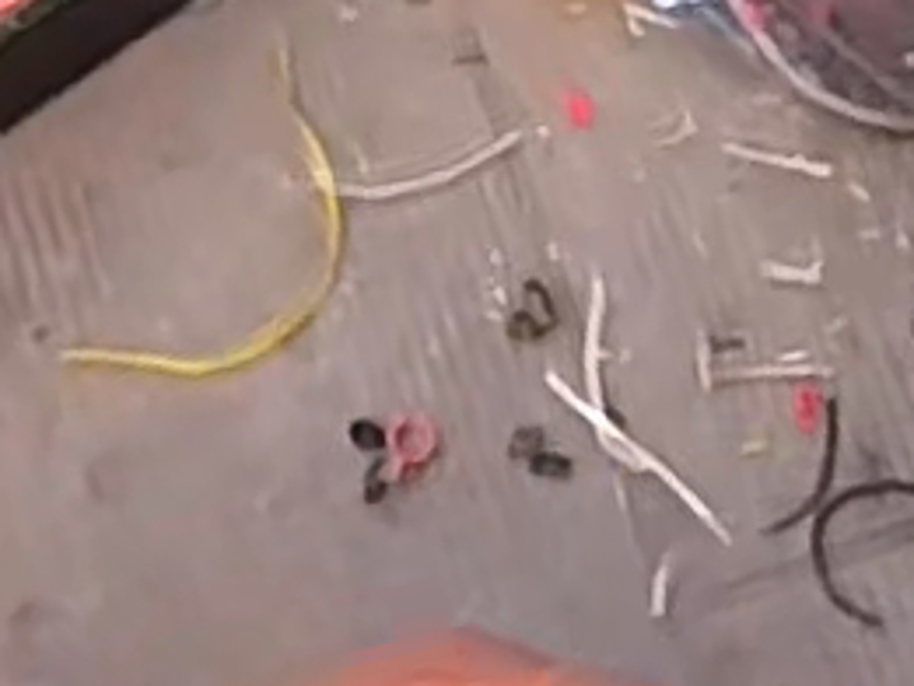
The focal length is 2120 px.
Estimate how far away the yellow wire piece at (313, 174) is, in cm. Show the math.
Edges: (290, 60), (67, 369)
Actual size ≈ 14.3 cm
Size in pixels = sqrt((290 - 67)^2 + (369 - 60)^2) = 381 px
Depth = focal length * actual size / size in pixels = 2120 * 14.3 / 381 = 79.6 cm
